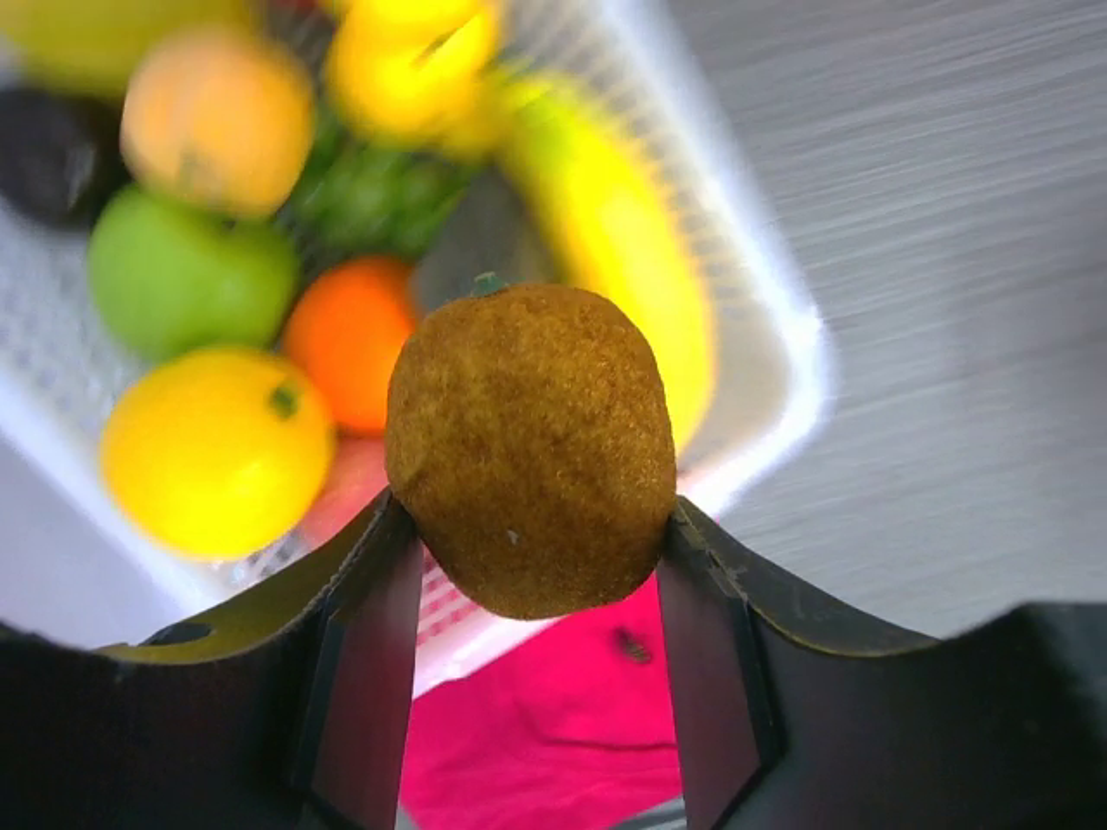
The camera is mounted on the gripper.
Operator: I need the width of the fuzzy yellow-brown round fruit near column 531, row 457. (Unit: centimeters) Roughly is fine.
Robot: 5 cm
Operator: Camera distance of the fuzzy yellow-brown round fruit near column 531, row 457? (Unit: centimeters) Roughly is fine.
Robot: 12 cm
